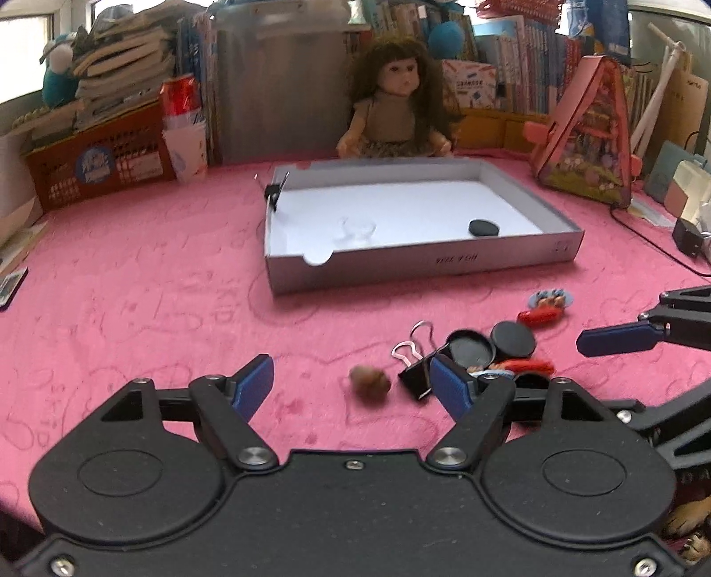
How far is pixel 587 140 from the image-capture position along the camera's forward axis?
0.398 metres

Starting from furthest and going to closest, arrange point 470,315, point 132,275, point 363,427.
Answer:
1. point 132,275
2. point 470,315
3. point 363,427

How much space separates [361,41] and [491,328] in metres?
0.519

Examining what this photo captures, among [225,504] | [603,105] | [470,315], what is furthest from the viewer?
[603,105]

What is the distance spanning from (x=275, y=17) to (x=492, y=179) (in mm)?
456

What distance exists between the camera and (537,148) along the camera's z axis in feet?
1.608

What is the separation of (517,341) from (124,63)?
665 mm

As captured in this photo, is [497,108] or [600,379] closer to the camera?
[600,379]

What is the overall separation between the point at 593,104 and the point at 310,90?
0.472m

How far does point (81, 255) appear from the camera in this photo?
1.021 feet

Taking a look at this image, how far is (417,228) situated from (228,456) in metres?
0.303

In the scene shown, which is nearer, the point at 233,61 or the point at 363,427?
the point at 363,427

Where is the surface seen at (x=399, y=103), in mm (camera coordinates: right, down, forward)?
(70, -278, 464)

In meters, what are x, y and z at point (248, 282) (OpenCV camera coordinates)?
(-0.087, 0.001, 0.263)

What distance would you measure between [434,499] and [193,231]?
36.5 centimetres

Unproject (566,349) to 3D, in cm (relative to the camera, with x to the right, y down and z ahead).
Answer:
(15.3, 5.0, 20.0)

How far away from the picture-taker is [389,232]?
0.325 meters

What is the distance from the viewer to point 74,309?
0.231 meters

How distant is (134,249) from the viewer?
31.4 cm

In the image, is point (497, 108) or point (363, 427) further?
point (497, 108)

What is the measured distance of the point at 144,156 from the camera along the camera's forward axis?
0.481 metres

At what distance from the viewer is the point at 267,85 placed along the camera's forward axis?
19.19 inches

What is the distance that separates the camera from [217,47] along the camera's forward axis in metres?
0.432
